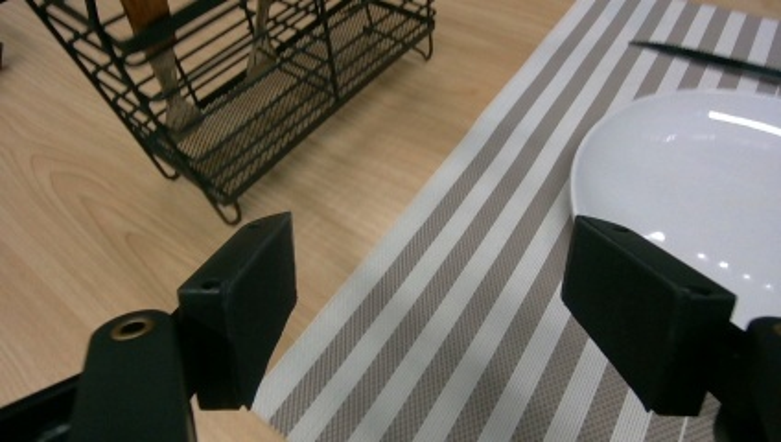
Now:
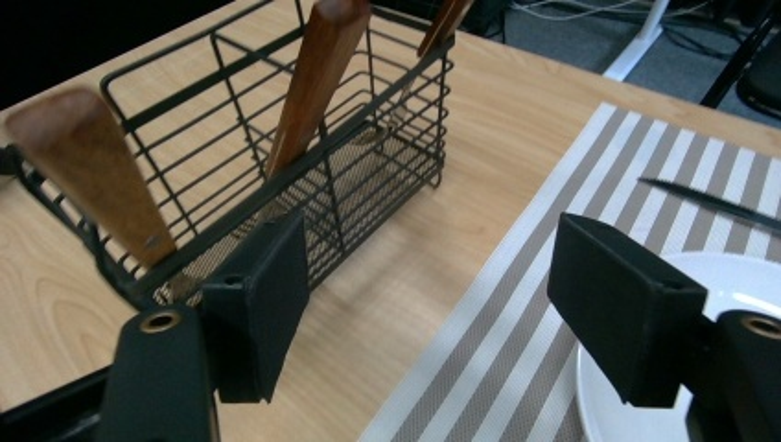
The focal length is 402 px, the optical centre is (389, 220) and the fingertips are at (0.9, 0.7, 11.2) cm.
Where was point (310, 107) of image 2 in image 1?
out of view
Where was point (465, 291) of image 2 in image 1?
[458, 143]
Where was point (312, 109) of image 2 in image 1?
out of view
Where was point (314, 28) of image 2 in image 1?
out of view
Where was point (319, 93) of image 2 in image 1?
out of view
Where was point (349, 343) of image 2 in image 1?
[349, 189]
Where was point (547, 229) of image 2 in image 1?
[538, 89]
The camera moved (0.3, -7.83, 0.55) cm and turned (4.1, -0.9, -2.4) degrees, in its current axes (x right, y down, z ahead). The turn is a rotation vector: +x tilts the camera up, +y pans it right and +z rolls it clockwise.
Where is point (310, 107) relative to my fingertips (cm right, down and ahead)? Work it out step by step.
Match in image 1: out of view, so can't triangulate
Depth ~ 13.2 cm
Right of the camera = (x - centre x) * depth / focal length = (310 - 389) * 13.2 / 402 = -2.6 cm
Down from the camera = (y - centre y) * depth / focal length = (107 - 220) * 13.2 / 402 = -3.7 cm
From the fingertips = (right, down, depth) - fingertips = (-2.6, -3.7, 13.2) - (0.9, 0.7, 11.2) = (-3.5, -4.4, 2.0) cm
Is that point where the fingertips would close? no
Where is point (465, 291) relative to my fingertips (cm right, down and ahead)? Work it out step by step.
Match in image 1: (458, 143)
Lens distortion: small
Without the rotation = (458, 143) rotated by (-4.1, 0.9, 2.4) degrees = (466, 175)
Parallax in y = 175 - 291 = -116 px
Pixels from centre = 175 - 220 = -45 px
Depth = (focal length * move down - pixels from centre * move ahead) / parallax = (402 * (-7.83) - (-45) * 0.55) / (-116) = (-3147.66 - (-24.75)) / (-116) = -3122.91 / (-116) = 26.9 cm
Right of the camera = (x - centre x) * depth / focal length = (465 - 389) * 26.9 / 402 = 5.1 cm
Down from the camera = (y - centre y) * depth / focal length = (291 - 220) * 26.9 / 402 = 4.8 cm
From the fingertips = (right, down, depth) - fingertips = (5.1, 4.8, 26.9) - (0.9, 0.7, 11.2) = (4.2, 4.1, 15.7) cm
Is that point where the fingertips would close? no
